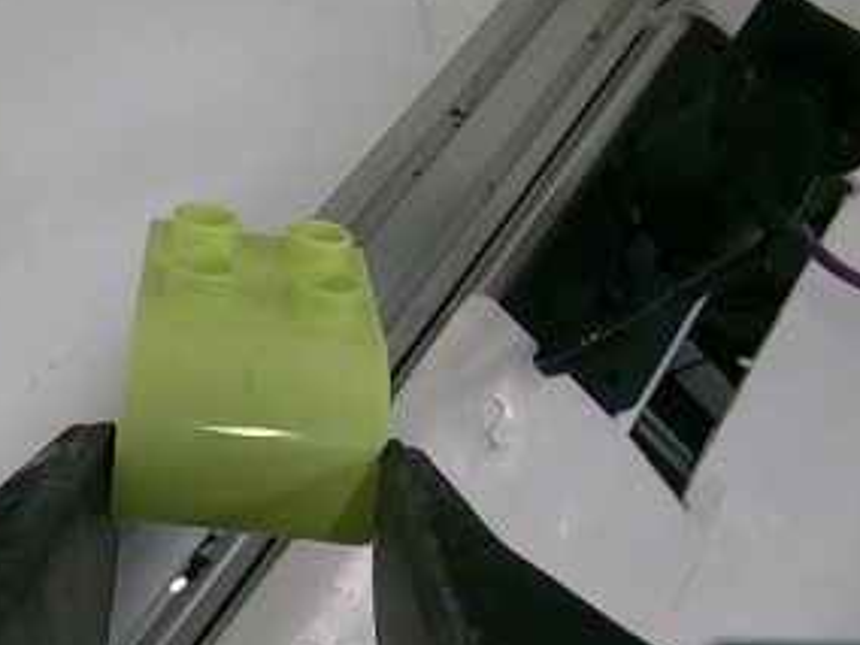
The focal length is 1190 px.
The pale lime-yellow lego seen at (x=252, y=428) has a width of 0.03 meters.
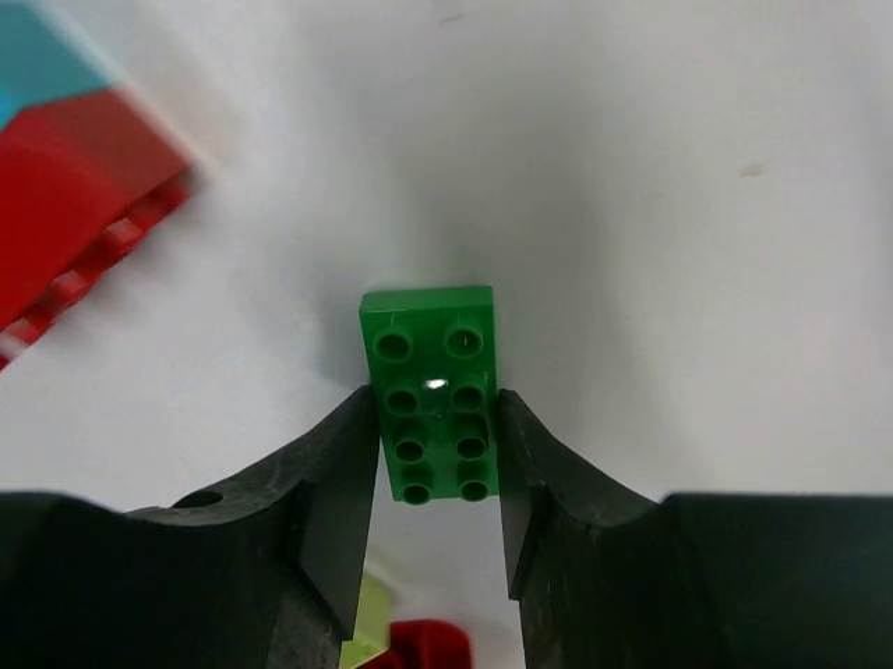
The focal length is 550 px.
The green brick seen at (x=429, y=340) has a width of 0.03 meters.
